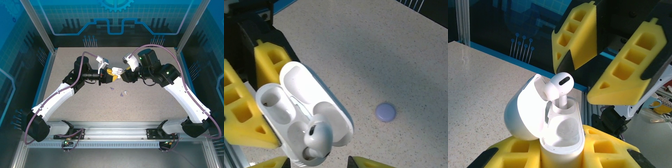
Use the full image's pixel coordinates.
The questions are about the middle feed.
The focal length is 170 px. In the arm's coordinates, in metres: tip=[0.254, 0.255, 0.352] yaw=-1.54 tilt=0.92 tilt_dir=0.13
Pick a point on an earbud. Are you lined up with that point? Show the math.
Earbud: at (319, 140)
Spot straight below the gripper: (318, 164)
Gap right in the image ≈ 0.002 m
Gap up in the image ≈ 0.009 m
Image right, in the arm's axes = (cos(yaw), sin(yaw)) = (cos(-1.54), sin(-1.54)) = (0.031, -1.000)
Image up, in the arm's axes = (-sin(yaw), cos(yaw)) = (1.000, 0.031)
Move = gap right × image right + gap up × image up = 0.002 × (0.031, -1.000) + 0.009 × (1.000, 0.031) = (0.009, -0.002) m
New position = tip + move = (0.254, 0.255) + (0.009, -0.002) = (0.263, 0.253) m
Length of the move = √(0.009² + (-0.002)²) = 0.009 m
Lined up (within 0.02 m)? 0.009 < 0.02, so yes
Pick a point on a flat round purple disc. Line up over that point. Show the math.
Flat round purple disc: at (386, 112)
Spot straight below the gripper: (318, 164)
Gap right in the image ≈ 0.131 m
Gap up in the image ≈ 0.152 m
Image right, in the arm's axes = (cos(yaw), sin(yaw)) = (cos(-1.54), sin(-1.54)) = (0.031, -1.000)
Image up, in the arm's axes = (-sin(yaw), cos(yaw)) = (1.000, 0.031)
Move = gap right × image right + gap up × image up = 0.131 × (0.031, -1.000) + 0.152 × (1.000, 0.031) = (0.156, -0.126) m
New position = tip + move = (0.254, 0.255) + (0.156, -0.126) = (0.410, 0.129) m
Length of the move = √(0.156² + (-0.126)²) = 0.201 m
Lined up to begin with (within 0.02 m)? 0.201 ≥ 0.02, so no
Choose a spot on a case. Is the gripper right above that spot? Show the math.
Case: at (285, 109)
Spot straight below the gripper: (318, 164)
Gap right in the image ≈ -0.021 m
Gap up in the image ≈ 0.034 m
Image right, in the arm's axes = (cos(yaw), sin(yaw)) = (cos(-1.54), sin(-1.54)) = (0.031, -1.000)
Image up, in the arm's axes = (-sin(yaw), cos(yaw)) = (1.000, 0.031)
Move = gap right × image right + gap up × image up = -0.021 × (0.031, -1.000) + 0.034 × (1.000, 0.031) = (0.033, 0.022) m
New position = tip + move = (0.254, 0.255) + (0.033, 0.022) = (0.287, 0.277) m
Length of the move = √(0.033² + 0.022²) = 0.040 m
Lined up (within 0.02 m)? 0.040 ≥ 0.02, so no
